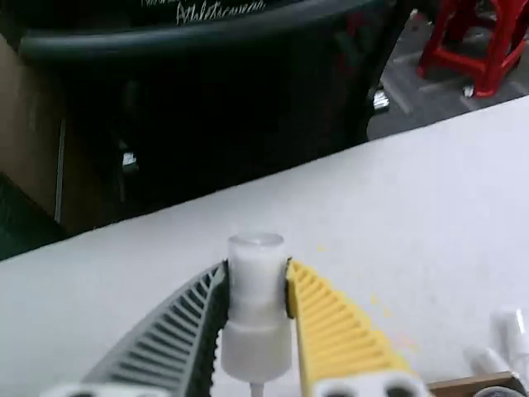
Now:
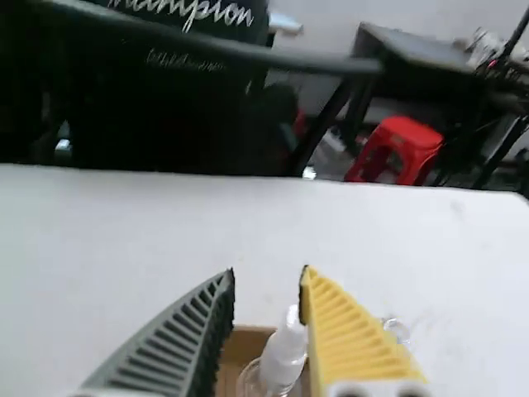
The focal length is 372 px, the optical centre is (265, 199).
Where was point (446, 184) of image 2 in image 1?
out of view
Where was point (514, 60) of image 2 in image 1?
out of view
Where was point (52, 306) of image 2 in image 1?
hidden
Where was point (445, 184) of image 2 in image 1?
out of view
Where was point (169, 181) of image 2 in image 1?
[233, 196]
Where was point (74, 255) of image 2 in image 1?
hidden
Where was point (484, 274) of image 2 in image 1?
out of view
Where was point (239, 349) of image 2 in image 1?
out of view
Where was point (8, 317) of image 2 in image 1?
out of view
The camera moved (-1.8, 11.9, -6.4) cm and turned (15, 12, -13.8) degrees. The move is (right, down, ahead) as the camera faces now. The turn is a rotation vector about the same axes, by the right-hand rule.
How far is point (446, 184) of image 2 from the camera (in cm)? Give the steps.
Same point in image 1: out of view, so can't triangulate
Depth ≈ 214.0 cm
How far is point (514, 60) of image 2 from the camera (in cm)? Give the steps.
Same point in image 1: out of view, so can't triangulate
Depth ≈ 158.9 cm
